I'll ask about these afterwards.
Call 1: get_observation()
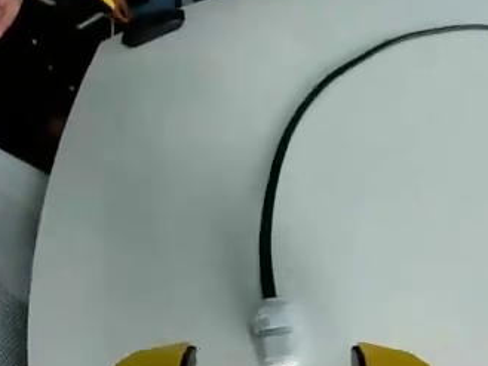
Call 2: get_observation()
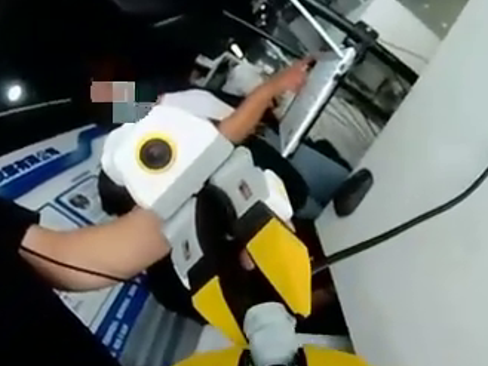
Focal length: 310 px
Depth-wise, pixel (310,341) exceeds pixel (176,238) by 19 centimeters.
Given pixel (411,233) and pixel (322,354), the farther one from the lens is pixel (411,233).
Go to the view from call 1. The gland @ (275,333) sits 12 centimeters from the camera.
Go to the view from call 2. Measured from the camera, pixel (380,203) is 46 centimeters away.
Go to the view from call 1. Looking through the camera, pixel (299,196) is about 18 centimeters away.
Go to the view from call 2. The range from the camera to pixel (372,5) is 159 centimeters.
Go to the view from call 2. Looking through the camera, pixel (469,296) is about 22 centimeters away.
